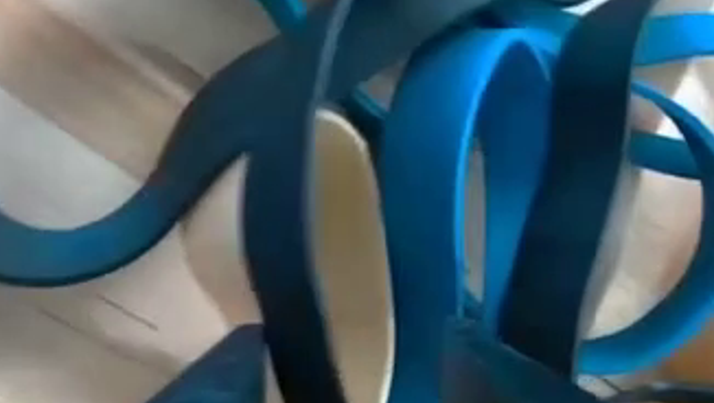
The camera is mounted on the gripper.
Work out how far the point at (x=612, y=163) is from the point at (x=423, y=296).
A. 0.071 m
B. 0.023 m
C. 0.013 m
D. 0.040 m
D. 0.040 m
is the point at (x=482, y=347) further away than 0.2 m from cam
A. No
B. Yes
A. No
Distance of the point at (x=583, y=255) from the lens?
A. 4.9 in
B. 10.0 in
A. 4.9 in
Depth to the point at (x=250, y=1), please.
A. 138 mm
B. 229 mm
A. 138 mm
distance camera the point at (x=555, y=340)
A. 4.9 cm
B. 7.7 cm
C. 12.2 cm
C. 12.2 cm
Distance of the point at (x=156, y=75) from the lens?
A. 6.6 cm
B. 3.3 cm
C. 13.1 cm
C. 13.1 cm
